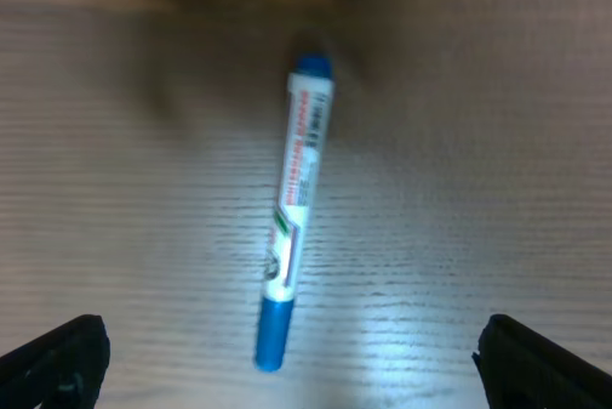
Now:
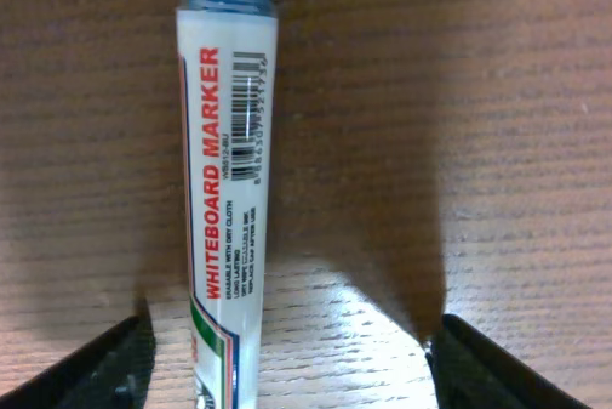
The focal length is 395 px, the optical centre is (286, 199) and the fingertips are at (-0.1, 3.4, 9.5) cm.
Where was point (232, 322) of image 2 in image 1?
[296, 219]
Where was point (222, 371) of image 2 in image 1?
[286, 247]
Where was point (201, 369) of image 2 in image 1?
[276, 246]
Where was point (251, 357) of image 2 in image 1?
[301, 243]
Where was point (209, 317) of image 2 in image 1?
[284, 216]
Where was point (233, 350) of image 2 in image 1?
[294, 235]
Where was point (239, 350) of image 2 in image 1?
[297, 235]
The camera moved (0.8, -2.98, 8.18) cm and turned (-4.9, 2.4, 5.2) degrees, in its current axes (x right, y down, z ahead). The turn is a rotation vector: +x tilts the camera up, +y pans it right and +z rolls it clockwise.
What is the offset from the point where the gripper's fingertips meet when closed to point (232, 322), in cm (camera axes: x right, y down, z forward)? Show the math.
Match in image 1: (296, 219)
Lens distortion: small
Corrected for the turn = (296, 219) rotated by (4.9, -2.4, -5.2) degrees = (280, 185)
Shift in y = 185 - 322 = -137 px
Pixels from centre = 185 - 199 = -14 px
Depth = (focal length * move down - pixels from centre * move ahead) / shift = (395 * (-2.98) - (-14) * 8.18) / (-137) = (-1177.1 - (-114.52)) / (-137) = -1062.58 / (-137) = 7.8 cm
Right of the camera = (x - centre x) * depth / focal length = (232 - 286) * 7.8 / 395 = -1.1 cm
Down from the camera = (y - centre y) * depth / focal length = (322 - 199) * 7.8 / 395 = 2.4 cm
Offset = (right, down, depth) - fingertips = (-1.1, 2.4, 7.8) - (-0.1, 3.4, 9.5) = (-1.0, -1.0, -1.7) cm
Would the fingertips close on that exact spot? maybe
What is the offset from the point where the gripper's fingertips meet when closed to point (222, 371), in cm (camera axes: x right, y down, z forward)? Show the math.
Match in image 1: (286, 247)
Lens distortion: small
Corrected for the turn = (286, 247) rotated by (4.9, -2.4, -5.2) degrees = (272, 214)
Shift in y = 214 - 371 = -157 px
Pixels from centre = 214 - 199 = 15 px
Depth = (focal length * move down - pixels from centre * move ahead) / shift = (395 * (-2.98) - 15 * 8.18) / (-157) = (-1177.1 - 122.7) / (-157) = -1299.8 / (-157) = 8.3 cm
Right of the camera = (x - centre x) * depth / focal length = (222 - 286) * 8.3 / 395 = -1.3 cm
Down from the camera = (y - centre y) * depth / focal length = (371 - 199) * 8.3 / 395 = 3.6 cm
Offset = (right, down, depth) - fingertips = (-1.3, 3.6, 8.3) - (-0.1, 3.4, 9.5) = (-1.2, 0.2, -1.2) cm
Would the fingertips close on that exact spot? yes
